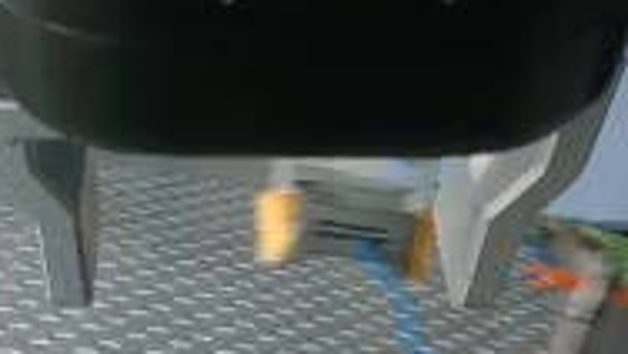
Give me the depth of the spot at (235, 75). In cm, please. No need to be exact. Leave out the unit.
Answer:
9
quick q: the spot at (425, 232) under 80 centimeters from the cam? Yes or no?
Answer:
yes
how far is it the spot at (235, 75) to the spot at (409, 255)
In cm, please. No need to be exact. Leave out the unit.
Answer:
30
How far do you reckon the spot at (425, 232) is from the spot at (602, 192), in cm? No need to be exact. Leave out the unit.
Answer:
39
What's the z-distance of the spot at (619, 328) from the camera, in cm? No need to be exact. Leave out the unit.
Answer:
57
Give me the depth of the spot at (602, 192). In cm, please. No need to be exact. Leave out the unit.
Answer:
74
